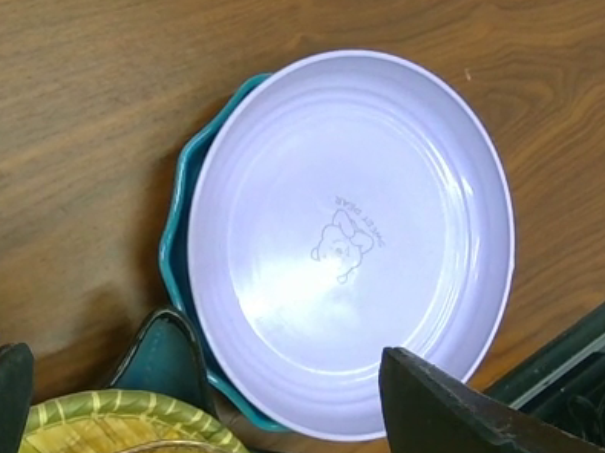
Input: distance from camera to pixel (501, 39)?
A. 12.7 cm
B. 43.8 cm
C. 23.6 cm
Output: B
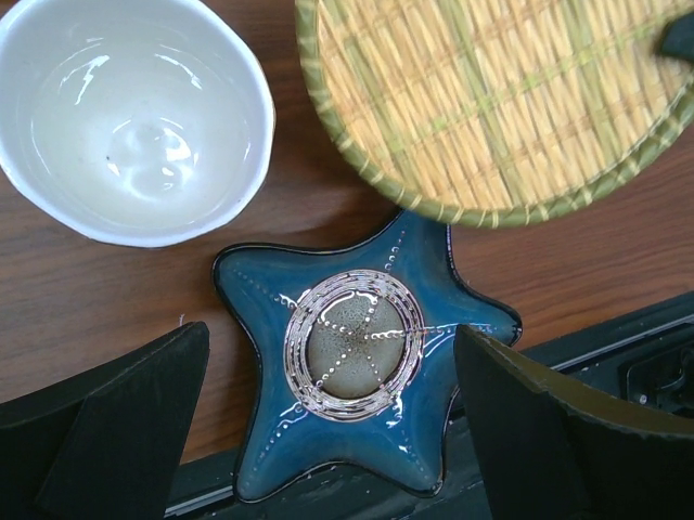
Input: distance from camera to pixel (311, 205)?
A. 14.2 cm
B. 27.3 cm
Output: B
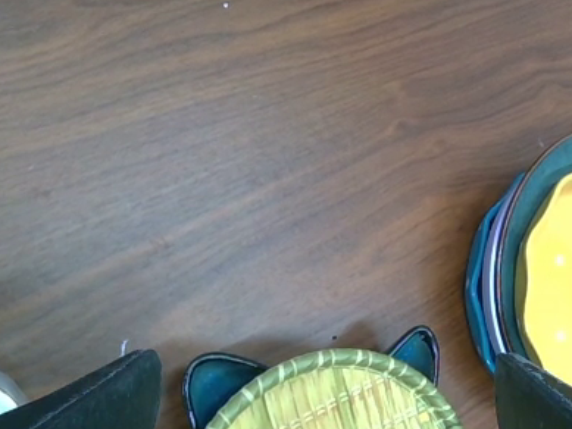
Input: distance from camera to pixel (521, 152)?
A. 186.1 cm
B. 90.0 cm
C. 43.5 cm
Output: C
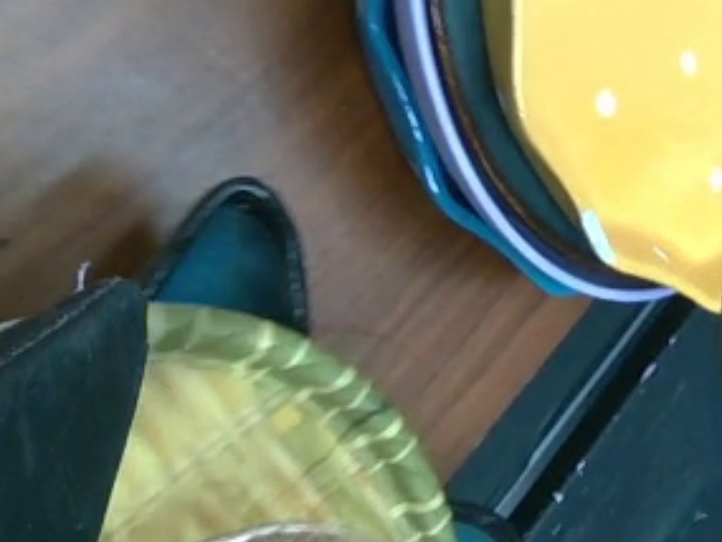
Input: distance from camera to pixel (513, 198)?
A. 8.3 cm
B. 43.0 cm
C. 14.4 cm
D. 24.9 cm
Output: D
